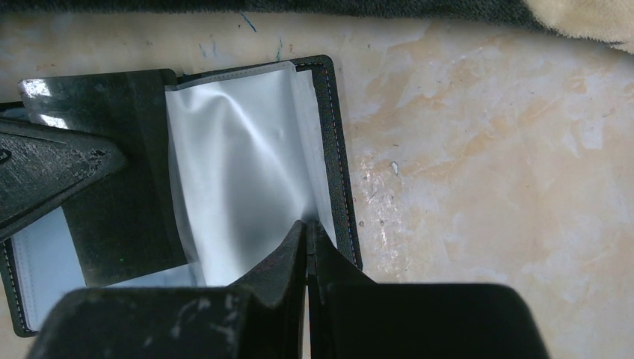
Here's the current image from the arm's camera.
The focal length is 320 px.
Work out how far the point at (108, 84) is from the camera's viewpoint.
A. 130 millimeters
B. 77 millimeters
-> A
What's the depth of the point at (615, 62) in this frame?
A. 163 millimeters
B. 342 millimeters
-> A
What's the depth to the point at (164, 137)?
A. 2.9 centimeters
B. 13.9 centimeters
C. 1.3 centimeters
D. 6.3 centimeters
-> B
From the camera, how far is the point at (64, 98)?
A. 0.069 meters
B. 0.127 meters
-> B
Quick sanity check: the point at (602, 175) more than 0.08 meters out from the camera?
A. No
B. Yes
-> B
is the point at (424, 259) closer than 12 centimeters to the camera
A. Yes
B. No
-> B
